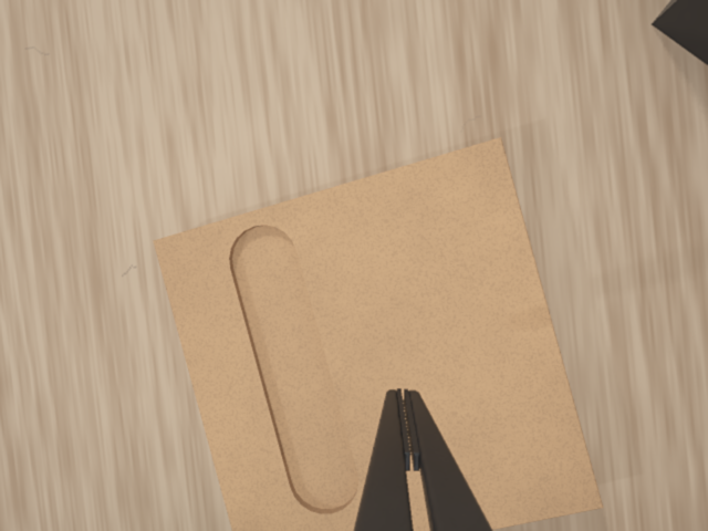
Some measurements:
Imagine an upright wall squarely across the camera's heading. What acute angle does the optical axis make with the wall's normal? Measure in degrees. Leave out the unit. 84
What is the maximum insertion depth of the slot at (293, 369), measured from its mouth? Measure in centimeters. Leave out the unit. 0.3
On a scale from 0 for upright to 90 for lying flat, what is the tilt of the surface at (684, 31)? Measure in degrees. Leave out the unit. 0
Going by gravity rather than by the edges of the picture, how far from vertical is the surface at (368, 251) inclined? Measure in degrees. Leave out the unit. 90
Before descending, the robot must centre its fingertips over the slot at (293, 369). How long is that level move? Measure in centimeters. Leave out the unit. 4.1
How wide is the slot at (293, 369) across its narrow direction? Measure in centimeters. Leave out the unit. 2.6
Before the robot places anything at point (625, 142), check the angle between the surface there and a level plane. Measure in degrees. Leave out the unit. 0
